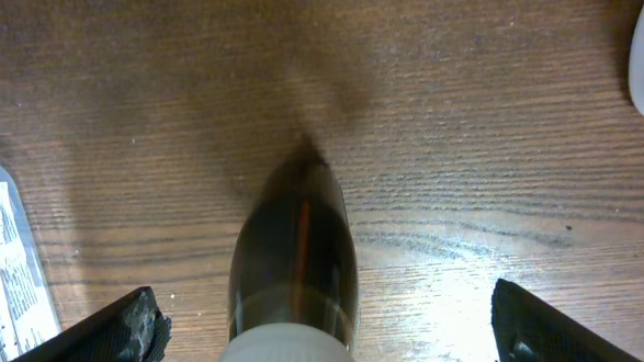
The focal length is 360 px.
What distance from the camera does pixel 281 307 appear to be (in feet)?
0.214

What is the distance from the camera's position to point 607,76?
14.1cm

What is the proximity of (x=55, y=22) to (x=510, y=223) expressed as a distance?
0.665 ft

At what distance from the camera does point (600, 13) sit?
0.442 ft

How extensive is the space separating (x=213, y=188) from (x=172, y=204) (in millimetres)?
20

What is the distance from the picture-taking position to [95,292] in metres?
0.164

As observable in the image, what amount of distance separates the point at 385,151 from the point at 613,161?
9.6 centimetres

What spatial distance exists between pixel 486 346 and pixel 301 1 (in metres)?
0.125

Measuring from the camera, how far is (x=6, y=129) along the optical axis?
0.142m

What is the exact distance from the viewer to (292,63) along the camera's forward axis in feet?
0.450

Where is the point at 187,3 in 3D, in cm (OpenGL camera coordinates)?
(-5.1, 6.7, -13.0)

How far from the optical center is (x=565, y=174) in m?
0.152

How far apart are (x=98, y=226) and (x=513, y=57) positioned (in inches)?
7.38

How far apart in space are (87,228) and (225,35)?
0.105 m

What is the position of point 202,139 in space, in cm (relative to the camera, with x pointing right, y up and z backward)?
(-4.9, 1.7, -14.5)

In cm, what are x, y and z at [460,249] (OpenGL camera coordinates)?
(6.2, -3.1, -16.1)

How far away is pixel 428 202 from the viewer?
155mm

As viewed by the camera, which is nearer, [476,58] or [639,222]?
[476,58]

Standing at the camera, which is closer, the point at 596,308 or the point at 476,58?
the point at 476,58

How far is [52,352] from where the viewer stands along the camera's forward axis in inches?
2.35
